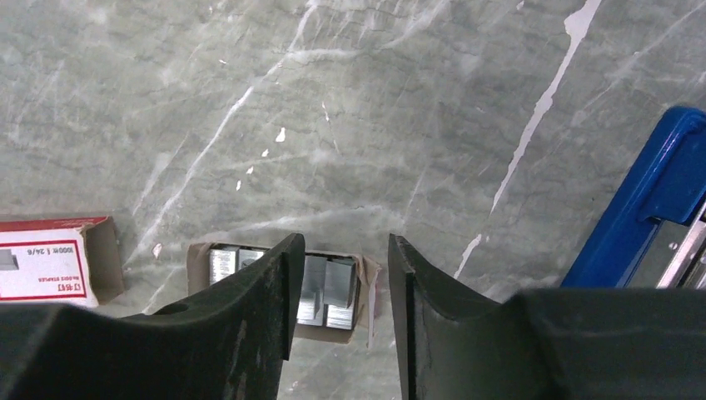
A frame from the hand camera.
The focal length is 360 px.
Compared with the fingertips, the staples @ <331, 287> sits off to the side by 0.7 centimetres left.
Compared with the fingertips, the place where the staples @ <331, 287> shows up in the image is lower.
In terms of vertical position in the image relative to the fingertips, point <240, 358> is further down.
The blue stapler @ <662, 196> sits 13.2 centimetres from the gripper's fingertips.
